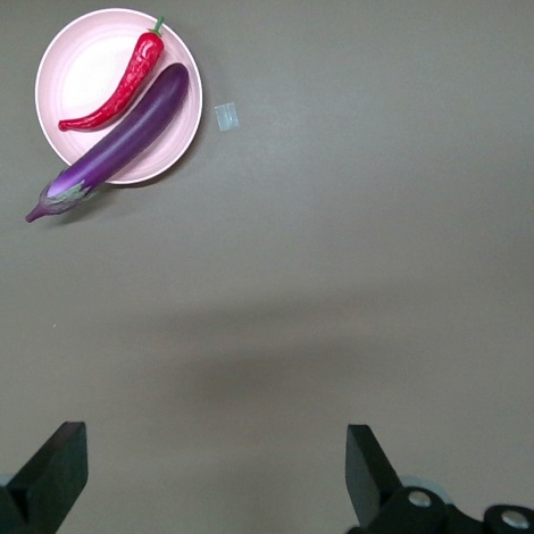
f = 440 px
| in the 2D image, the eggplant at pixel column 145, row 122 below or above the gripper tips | above |
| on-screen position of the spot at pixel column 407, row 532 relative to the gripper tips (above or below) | below |
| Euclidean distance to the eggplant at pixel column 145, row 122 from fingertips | 41 cm |
